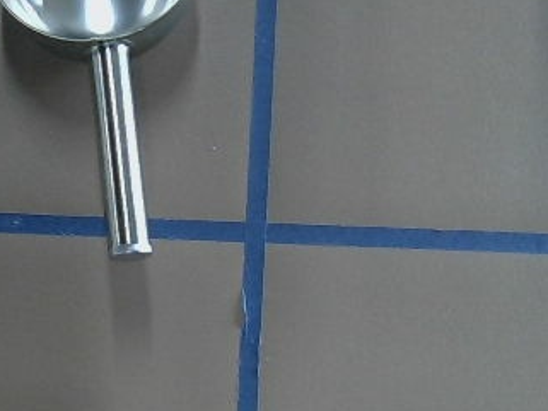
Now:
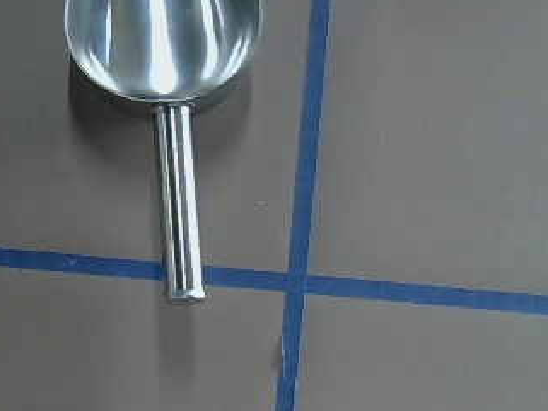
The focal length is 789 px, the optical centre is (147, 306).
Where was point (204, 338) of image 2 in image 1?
[160, 296]
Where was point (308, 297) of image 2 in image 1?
[268, 247]
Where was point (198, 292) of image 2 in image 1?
[143, 246]
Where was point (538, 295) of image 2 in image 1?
[515, 233]
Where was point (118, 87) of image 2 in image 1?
[49, 28]
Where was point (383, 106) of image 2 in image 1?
[342, 36]
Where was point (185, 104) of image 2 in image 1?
[121, 42]
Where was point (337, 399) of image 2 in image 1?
[304, 354]
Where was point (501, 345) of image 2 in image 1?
[476, 288]
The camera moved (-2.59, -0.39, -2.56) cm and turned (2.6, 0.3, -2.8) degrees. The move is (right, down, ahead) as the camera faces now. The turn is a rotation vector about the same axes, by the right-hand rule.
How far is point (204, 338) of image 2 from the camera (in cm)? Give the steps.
Same point in image 1: (160, 296)
Lens distortion: small
With the camera's turn undone = (160, 296) rotated by (-2.6, -0.3, 2.8) degrees = (155, 332)
Shift in x = 155 − 204 = -49 px
Pixels from centre = 155 − 147 = 8 px
Depth = (focal length × move right − pixels from centre × move ahead) ÷ shift = (789 × (-2.59) − 8 × (-2.56)) ÷ (-49) = (-2043.51 − (-20.48)) ÷ (-49) = -2023.03 ÷ (-49) = 41.3 cm
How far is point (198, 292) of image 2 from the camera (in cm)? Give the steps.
Same point in image 1: (143, 246)
Lens distortion: small
With the camera's turn undone = (143, 246) rotated by (-2.6, -0.3, 2.8) degrees = (141, 282)
Shift in x = 141 − 198 = -57 px
Pixels from centre = 141 − 147 = -6 px
Depth = (focal length × move right − pixels from centre × move ahead) ÷ shift = (789 × (-2.59) − (-6) × (-2.56)) ÷ (-57) = (-2043.51 − 15.36) ÷ (-57) = -2058.87 ÷ (-57) = 36.1 cm
